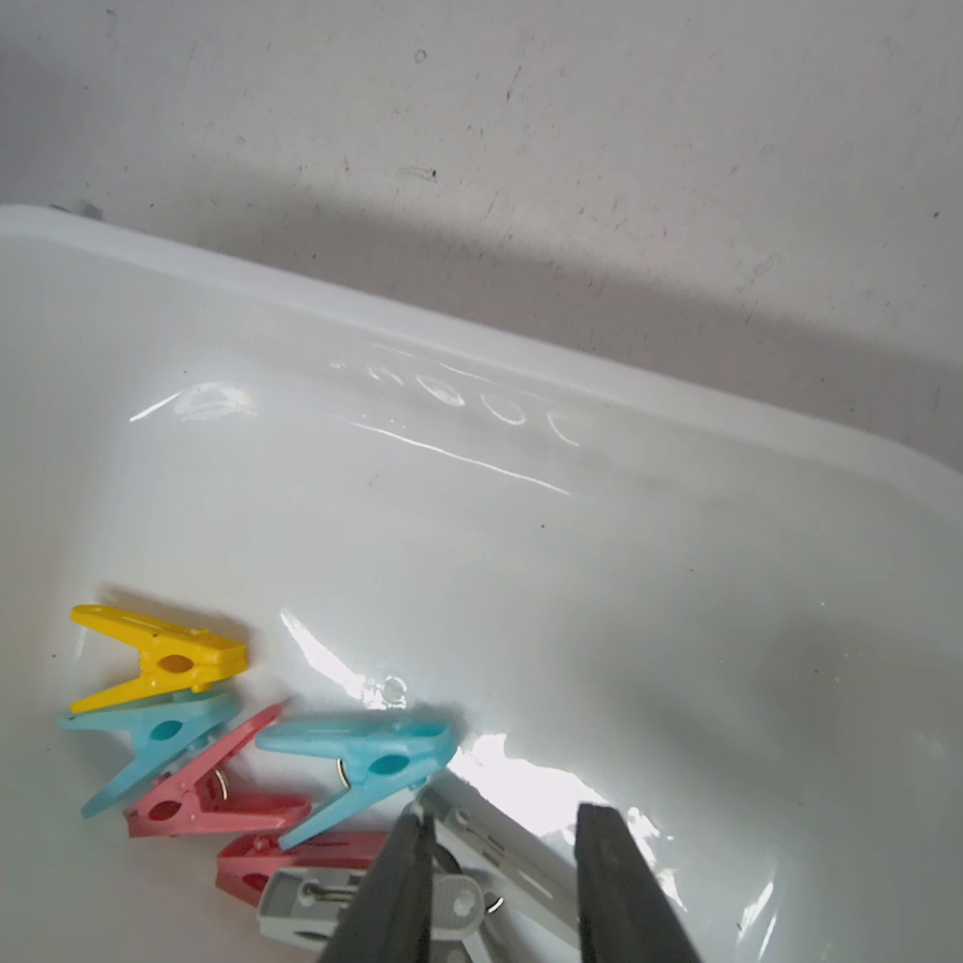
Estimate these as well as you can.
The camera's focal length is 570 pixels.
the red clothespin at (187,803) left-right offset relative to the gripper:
83mm left
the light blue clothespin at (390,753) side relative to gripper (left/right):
Left
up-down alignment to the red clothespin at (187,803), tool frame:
60mm down
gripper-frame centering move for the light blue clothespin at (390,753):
22mm left, 40mm down
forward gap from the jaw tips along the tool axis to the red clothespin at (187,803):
48mm
